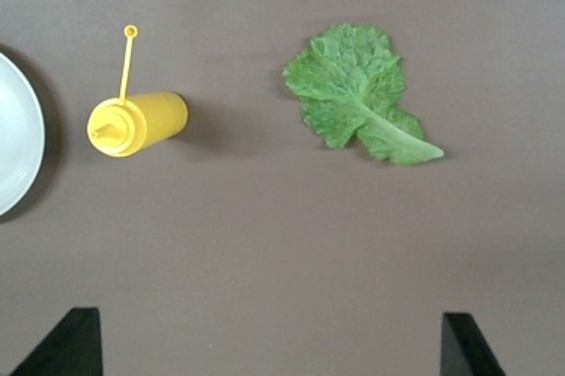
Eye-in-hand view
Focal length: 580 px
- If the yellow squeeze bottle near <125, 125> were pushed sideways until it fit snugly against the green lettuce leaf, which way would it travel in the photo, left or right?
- right
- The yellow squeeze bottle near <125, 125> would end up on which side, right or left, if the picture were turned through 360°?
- left
